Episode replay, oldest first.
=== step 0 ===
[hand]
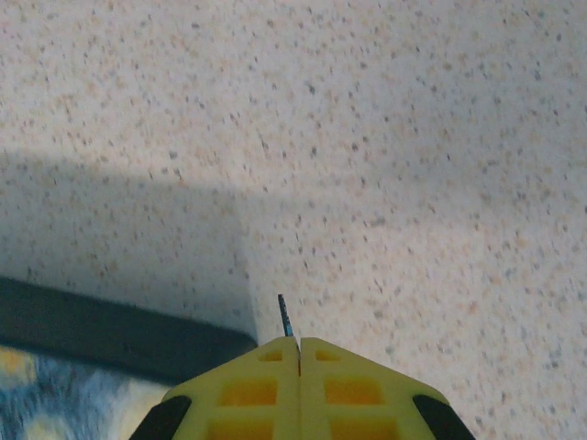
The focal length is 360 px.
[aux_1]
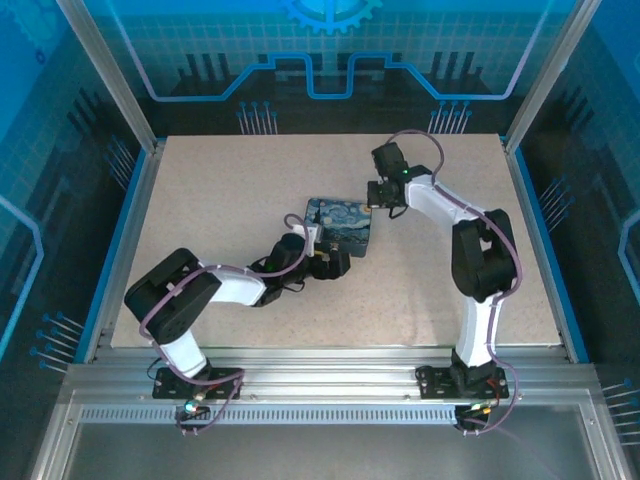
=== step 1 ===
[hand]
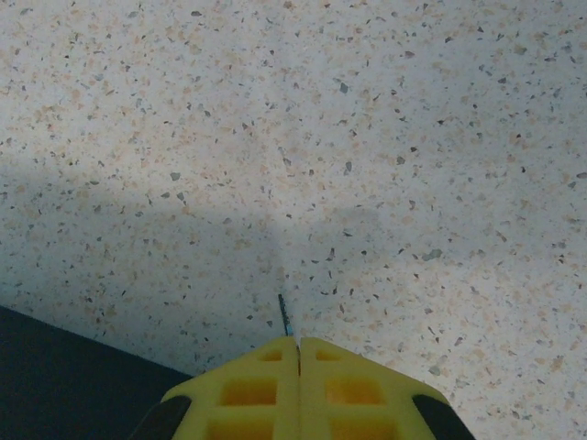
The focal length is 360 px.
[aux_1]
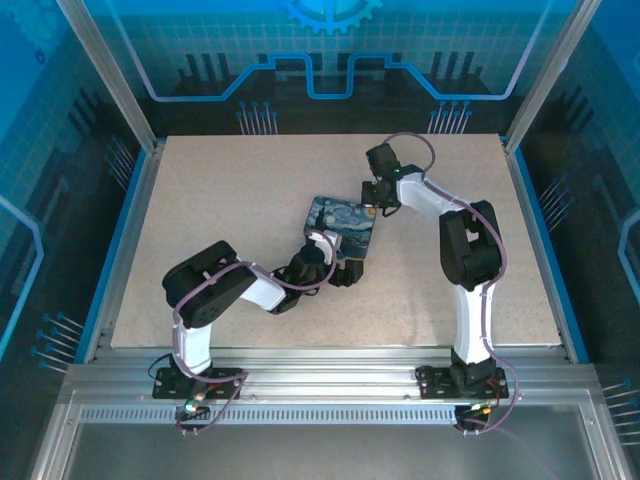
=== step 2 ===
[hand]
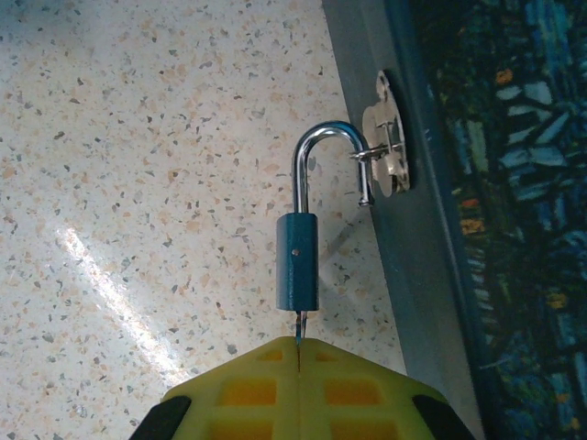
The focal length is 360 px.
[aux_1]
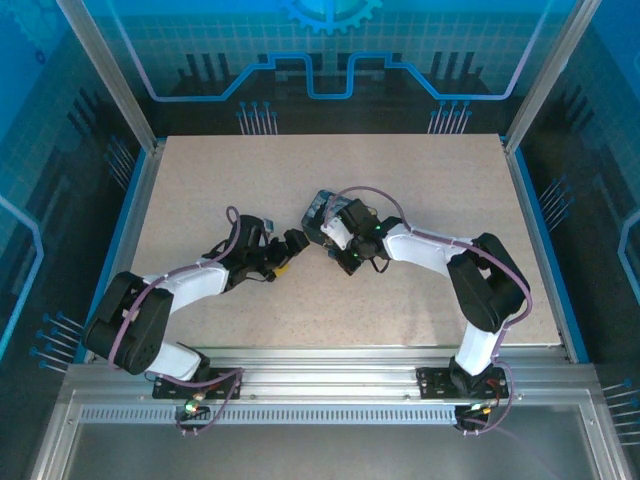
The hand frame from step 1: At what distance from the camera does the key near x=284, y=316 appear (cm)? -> Around 14.4 cm.
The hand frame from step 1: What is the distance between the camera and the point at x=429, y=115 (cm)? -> Around 13.8 cm.
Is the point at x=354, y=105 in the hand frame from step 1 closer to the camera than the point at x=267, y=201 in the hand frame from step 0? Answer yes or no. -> Yes.
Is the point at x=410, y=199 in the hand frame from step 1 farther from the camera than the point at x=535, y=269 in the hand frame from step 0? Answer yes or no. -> No.
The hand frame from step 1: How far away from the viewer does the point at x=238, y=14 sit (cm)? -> Around 14.9 cm.
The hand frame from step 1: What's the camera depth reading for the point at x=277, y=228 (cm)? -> Around 14.5 cm.
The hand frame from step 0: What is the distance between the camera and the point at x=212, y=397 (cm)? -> Around 6.4 cm.
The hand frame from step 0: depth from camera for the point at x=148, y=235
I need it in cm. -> Around 18.2 cm.
